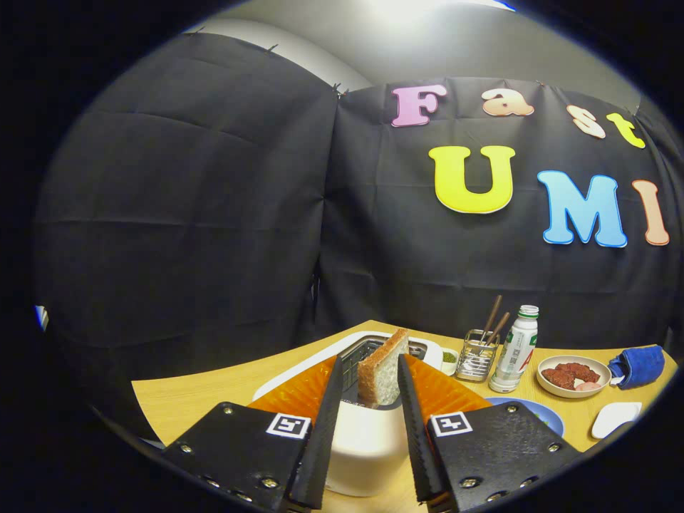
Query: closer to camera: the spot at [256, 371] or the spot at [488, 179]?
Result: the spot at [256, 371]
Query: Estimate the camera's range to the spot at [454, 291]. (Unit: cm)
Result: 65.9 cm
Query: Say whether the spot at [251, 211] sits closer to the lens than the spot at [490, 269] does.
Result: no
